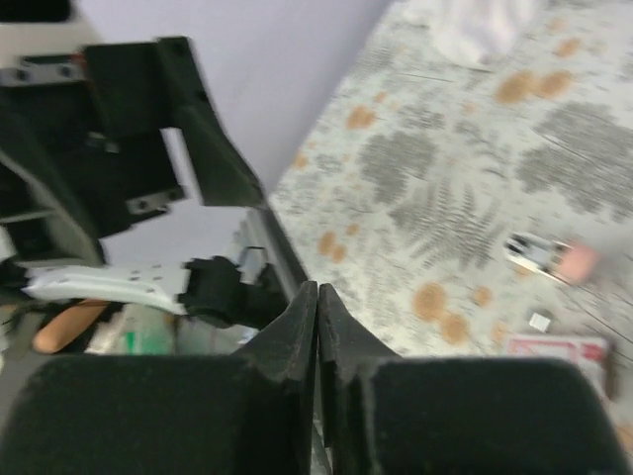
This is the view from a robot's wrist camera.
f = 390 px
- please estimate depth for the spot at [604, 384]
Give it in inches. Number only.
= 9.8
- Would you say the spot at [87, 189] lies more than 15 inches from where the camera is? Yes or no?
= No.
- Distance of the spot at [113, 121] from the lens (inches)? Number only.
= 8.5
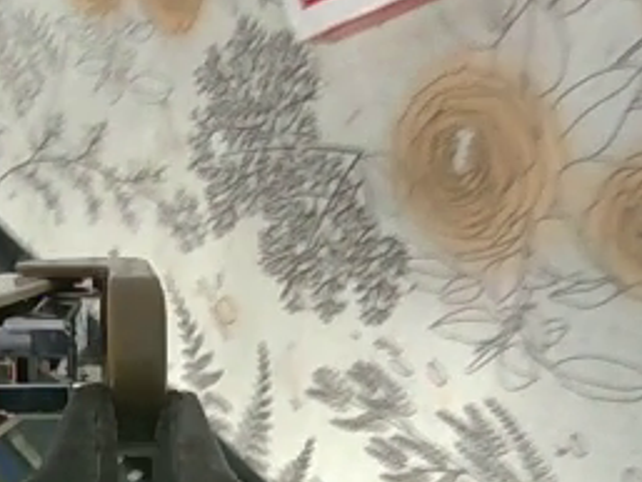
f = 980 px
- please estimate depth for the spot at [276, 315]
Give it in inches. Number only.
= 10.1
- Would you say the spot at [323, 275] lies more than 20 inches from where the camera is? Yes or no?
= No.
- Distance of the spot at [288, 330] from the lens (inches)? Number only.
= 10.0
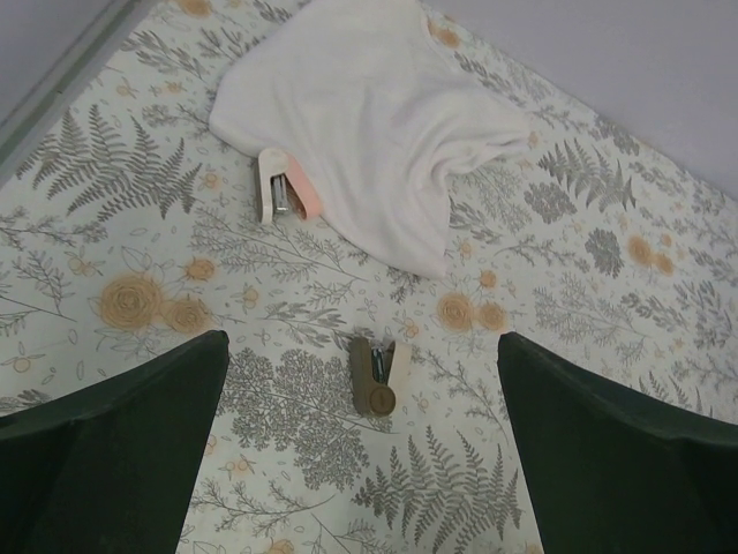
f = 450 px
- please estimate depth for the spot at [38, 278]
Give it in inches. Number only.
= 12.5
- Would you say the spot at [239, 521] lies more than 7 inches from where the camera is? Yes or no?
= Yes.
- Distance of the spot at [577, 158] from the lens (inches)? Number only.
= 22.2
